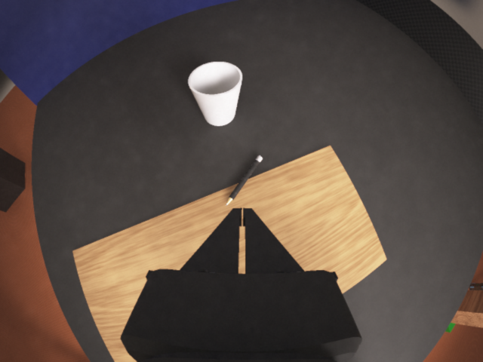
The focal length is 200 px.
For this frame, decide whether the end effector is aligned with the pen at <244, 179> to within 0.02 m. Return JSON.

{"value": true}

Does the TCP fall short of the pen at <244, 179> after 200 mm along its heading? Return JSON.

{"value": false}

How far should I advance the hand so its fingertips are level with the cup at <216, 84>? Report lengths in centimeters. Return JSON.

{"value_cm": 17.8}

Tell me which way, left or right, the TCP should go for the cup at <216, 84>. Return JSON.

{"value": "left"}

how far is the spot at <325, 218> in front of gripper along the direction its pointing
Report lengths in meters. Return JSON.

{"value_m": 0.083}

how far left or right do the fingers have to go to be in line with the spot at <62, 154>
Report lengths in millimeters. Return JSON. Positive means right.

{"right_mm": -393}

